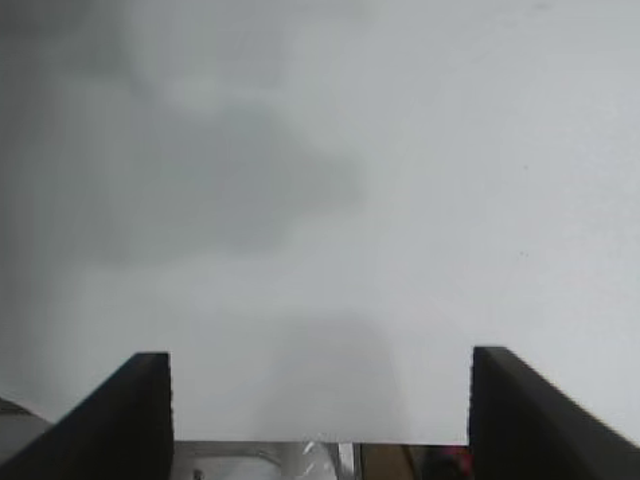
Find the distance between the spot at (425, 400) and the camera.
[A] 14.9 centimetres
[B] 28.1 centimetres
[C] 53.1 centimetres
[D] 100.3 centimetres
[B] 28.1 centimetres
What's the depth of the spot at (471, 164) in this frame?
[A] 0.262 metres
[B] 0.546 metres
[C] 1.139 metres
[A] 0.262 metres
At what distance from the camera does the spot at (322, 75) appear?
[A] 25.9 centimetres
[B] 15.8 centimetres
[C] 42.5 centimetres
[A] 25.9 centimetres
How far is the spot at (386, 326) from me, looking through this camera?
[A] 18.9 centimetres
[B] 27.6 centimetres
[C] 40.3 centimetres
[B] 27.6 centimetres
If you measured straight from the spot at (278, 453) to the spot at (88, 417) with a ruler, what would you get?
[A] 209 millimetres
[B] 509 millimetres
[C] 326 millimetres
[C] 326 millimetres
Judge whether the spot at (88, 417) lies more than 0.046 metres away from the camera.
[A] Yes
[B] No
[A] Yes
